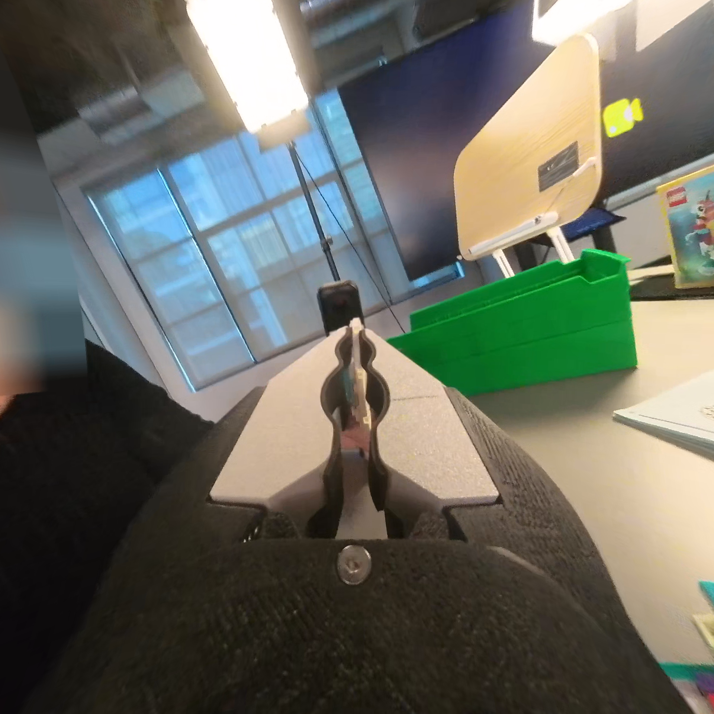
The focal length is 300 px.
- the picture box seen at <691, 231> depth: 37.7 centimeters
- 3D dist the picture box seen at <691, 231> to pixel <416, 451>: 53.9 centimeters
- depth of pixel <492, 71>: 138.3 centimeters
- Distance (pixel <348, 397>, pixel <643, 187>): 387.1 centimeters
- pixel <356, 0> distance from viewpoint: 197.2 centimeters
